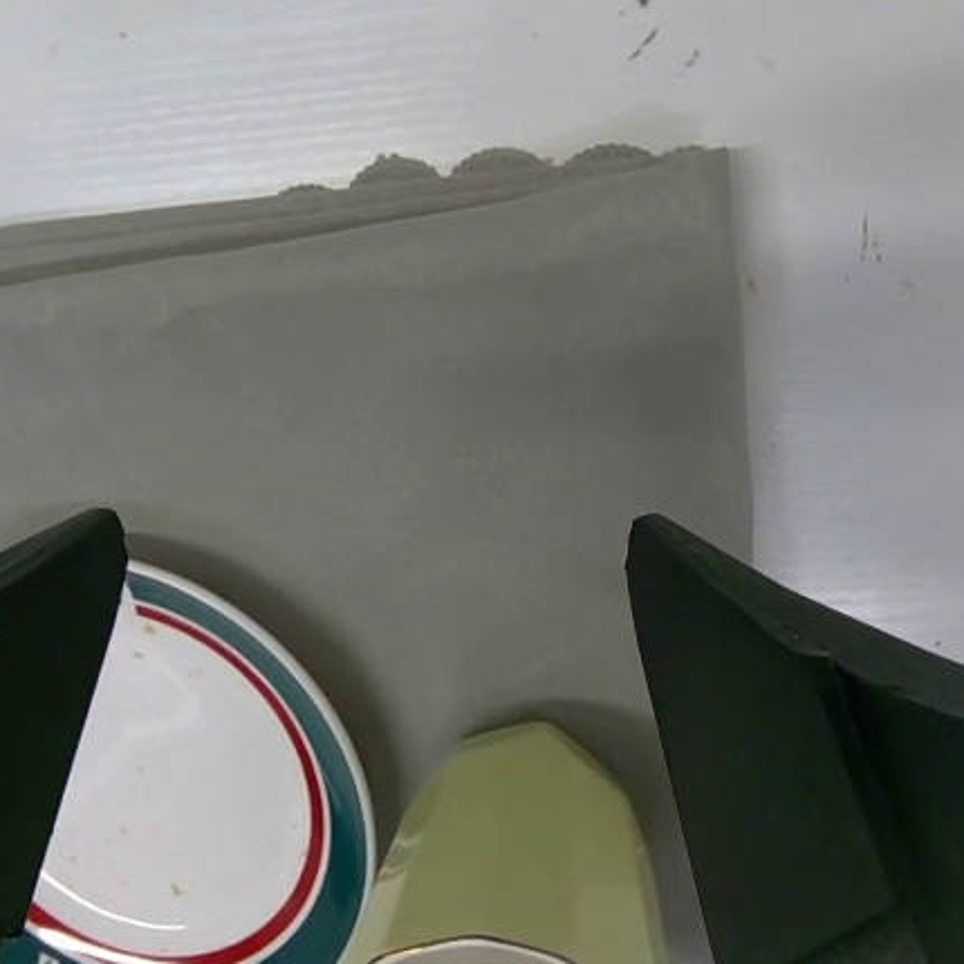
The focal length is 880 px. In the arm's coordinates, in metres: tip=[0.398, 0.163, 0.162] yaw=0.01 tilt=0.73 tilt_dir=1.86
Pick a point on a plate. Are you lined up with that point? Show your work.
Plate: at (214, 841)
Where the gripper would land if lowered straight down: (487, 409)
Offset right in the image ≈ -0.101 m
Offset up in the image ≈ -0.171 m
Image right, in the arm's axes = (cos(yaw), sin(yaw)) = (cos(0.01), sin(0.01)) = (1.000, 0.010)
Image up, in the arm's axes = (-sin(yaw), cos(yaw)) = (-0.010, 1.000)
Move = offset right × image right + offset up × image up = -0.101 × (1.000, 0.010) + (-0.171) × (-0.010, 1.000) = (-0.099, -0.172) m
Goal = tip + move = (0.398, 0.163) + (-0.099, -0.172) = (0.299, -0.009) m
Length of the move = √((-0.099)² + (-0.172)²) = 0.198 m
Lined up (within 0.02 m)? 0.198 ≥ 0.02, so no
